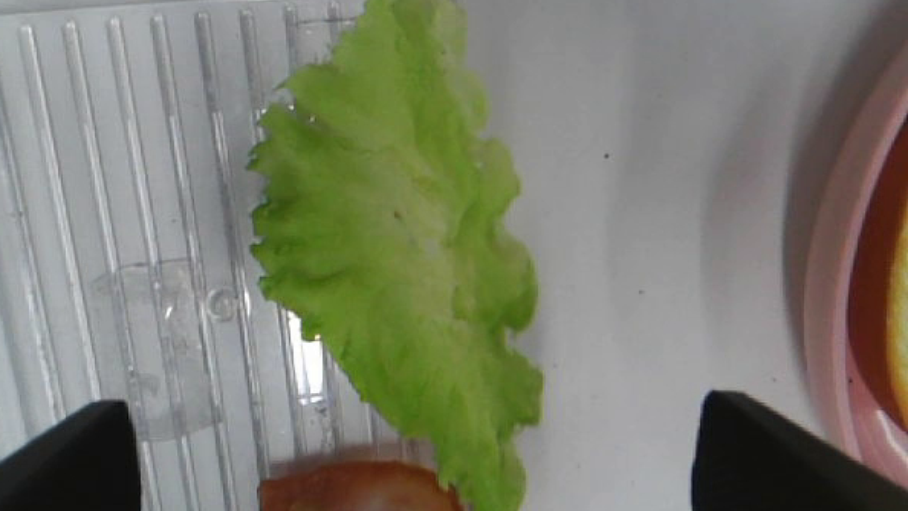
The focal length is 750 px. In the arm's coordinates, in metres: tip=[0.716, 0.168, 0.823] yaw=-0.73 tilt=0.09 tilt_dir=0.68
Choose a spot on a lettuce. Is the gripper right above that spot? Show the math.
Lettuce: pixel (385, 247)
Going straight down, the gripper lands at: (407, 312)
Offset right in the image ≈ -0.005 m
Offset up in the image ≈ 0.014 m
Image right, in the arm's axes = (cos(yaw), sin(yaw)) = (cos(-0.73), sin(-0.73)) = (0.745, -0.667)
Image up, in the arm's axes = (-sin(yaw), cos(yaw)) = (0.667, 0.745)
Move = offset right × image right + offset up × image up = -0.005 × (0.745, -0.667) + 0.014 × (0.667, 0.745) = (0.006, 0.014) m
Target = tip + move = (0.716, 0.168) + (0.006, 0.014) = (0.722, 0.182) m
Length of the move = √(0.006² + 0.014²) = 0.015 m
Lined up (within 0.02 m)? 0.015 < 0.02, so yes
